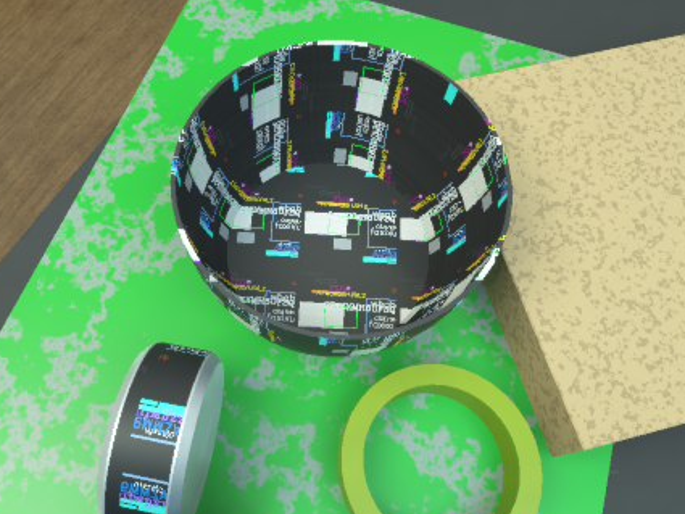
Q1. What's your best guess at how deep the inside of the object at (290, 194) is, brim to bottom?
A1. 89 mm

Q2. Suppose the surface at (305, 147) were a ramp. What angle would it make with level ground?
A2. 71°

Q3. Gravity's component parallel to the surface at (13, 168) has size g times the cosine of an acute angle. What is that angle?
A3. 90°

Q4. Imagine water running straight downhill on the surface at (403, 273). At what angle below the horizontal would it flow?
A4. 0°

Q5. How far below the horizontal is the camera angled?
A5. 67°

